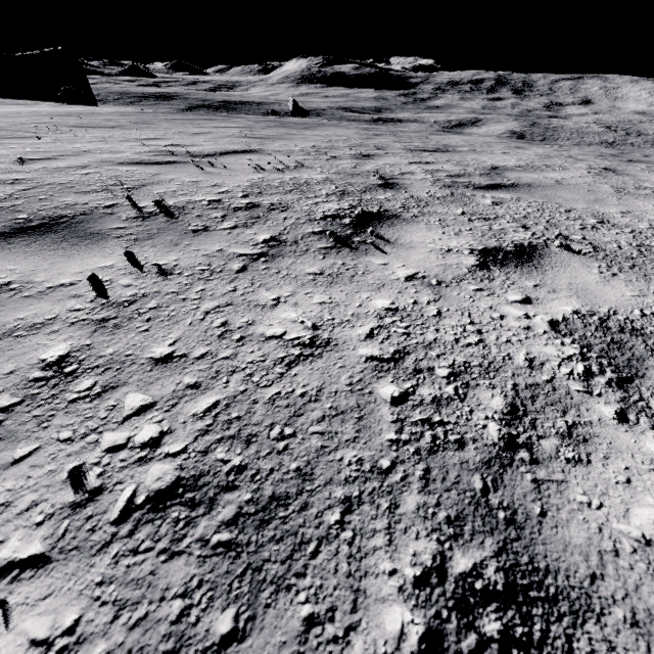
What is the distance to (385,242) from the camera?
6.98ft

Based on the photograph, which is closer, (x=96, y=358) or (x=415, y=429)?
(x=415, y=429)

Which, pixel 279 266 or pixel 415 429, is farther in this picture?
pixel 279 266

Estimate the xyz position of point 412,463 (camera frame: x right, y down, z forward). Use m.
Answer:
(0.21, 0.34, 0.81)

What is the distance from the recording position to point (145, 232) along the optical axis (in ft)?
6.93

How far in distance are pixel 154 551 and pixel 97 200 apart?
2.89 meters

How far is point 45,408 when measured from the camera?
2.99ft

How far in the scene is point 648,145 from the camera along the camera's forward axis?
238 feet

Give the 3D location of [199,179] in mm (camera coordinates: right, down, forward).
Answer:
(-1322, -1535, 3398)

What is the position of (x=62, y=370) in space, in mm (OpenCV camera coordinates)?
(-839, 138, 1039)

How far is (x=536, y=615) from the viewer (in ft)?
1.87

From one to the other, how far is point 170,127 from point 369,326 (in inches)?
392

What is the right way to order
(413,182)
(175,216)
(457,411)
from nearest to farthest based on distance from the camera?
(457,411) < (175,216) < (413,182)

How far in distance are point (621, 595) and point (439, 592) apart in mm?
335

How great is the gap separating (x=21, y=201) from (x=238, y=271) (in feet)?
7.11

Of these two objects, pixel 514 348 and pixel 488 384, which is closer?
pixel 488 384

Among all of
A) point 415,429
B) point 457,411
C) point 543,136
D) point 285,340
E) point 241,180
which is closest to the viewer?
point 415,429

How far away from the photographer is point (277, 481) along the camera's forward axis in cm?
76

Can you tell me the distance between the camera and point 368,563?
627 millimetres

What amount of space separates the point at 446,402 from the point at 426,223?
1.89 metres

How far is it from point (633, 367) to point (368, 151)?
6.43 meters

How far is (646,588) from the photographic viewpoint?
61 centimetres

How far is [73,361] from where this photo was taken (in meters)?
1.08
